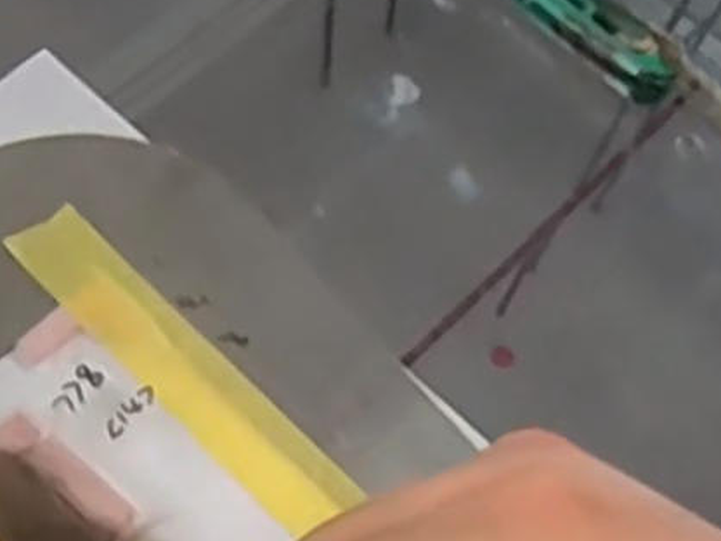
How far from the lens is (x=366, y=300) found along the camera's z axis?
1.151ft

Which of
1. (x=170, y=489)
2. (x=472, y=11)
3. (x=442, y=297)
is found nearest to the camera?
(x=170, y=489)

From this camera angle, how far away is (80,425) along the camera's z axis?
327mm

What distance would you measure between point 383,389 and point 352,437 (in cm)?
1.9

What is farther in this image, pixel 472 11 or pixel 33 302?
pixel 472 11

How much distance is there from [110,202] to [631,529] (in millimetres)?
243

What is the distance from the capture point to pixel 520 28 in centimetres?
39.9

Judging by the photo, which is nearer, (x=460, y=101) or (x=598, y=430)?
(x=598, y=430)

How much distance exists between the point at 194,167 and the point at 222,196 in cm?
1.5

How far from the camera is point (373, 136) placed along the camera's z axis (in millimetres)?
377

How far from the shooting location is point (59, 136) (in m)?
0.370

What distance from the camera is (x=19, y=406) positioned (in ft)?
1.075

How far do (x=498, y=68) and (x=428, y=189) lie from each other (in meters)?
0.056

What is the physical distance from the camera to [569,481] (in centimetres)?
16.1

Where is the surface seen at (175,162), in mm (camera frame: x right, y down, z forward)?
(-62, -36, 367)

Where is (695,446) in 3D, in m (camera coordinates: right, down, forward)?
(0.106, 0.056, 0.343)

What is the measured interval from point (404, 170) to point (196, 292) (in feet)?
0.272

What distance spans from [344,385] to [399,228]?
0.194ft

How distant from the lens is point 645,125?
385 mm

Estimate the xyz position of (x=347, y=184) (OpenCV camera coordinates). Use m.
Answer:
(-0.004, -0.029, 0.368)

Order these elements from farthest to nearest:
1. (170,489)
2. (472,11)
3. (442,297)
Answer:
1. (472,11)
2. (442,297)
3. (170,489)

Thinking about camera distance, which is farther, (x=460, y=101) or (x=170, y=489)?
(x=460, y=101)

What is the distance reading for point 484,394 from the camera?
34.1 cm
